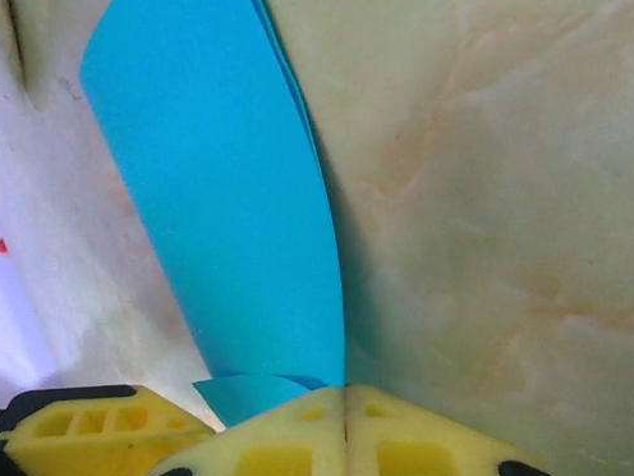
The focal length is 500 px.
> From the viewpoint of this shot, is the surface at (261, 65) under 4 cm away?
No.
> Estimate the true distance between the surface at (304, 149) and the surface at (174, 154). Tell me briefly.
~5.7 cm
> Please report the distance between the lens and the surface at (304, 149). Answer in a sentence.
The surface at (304, 149) sits about 9.3 cm away.
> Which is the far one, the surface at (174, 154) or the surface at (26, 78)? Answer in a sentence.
The more distant is the surface at (26, 78).
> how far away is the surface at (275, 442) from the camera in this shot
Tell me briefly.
7.3 cm or so.
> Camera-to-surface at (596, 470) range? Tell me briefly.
Maybe 7.0 cm.
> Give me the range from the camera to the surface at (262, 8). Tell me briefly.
Around 8.9 cm.
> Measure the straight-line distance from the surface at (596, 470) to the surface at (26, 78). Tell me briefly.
Best guess: 28.2 cm.
